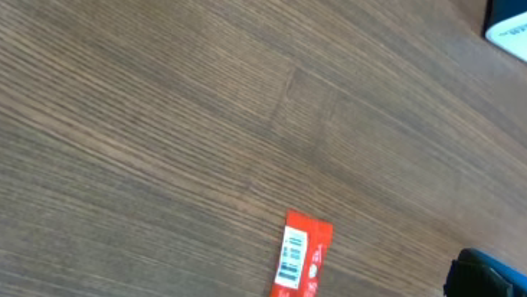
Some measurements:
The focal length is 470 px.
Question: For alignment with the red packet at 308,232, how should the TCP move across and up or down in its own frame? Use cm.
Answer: right 5.5 centimeters; down 11.9 centimeters

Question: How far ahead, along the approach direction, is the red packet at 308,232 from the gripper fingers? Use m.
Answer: about 0.152 meters

